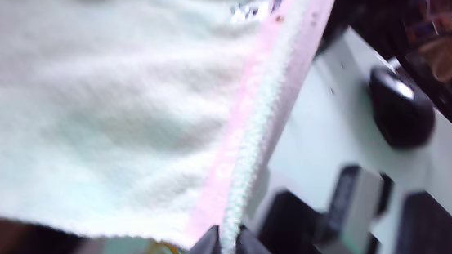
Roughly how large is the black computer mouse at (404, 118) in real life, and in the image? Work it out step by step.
Actual span ≈ 9.9 cm
Endpoints: (396, 74), (410, 148)
Span in the image = sqrt((410 - 396)^2 + (148 - 74)^2) = 75 px
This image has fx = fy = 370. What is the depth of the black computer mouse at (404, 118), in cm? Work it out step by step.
Depth = focal length * actual span / span in the image = 370 * 9.9 / 75 = 48.8 cm
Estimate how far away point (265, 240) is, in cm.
33.8
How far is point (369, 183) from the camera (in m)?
0.28
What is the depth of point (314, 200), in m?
0.39
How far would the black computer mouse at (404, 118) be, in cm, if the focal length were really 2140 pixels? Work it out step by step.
Depth = focal length * actual span / span in the image = 2140 * 9.9 / 75 = 282.5 cm
